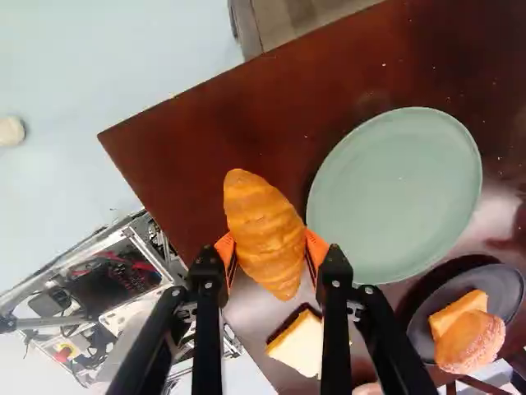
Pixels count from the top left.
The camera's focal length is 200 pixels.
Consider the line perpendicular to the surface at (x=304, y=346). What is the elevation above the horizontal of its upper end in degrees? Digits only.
89

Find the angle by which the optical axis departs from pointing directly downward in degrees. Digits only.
17

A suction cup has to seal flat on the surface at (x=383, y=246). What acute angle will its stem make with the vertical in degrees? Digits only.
2

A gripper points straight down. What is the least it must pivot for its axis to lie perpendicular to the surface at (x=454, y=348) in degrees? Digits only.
84

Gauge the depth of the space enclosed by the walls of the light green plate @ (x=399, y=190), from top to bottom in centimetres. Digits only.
1.3

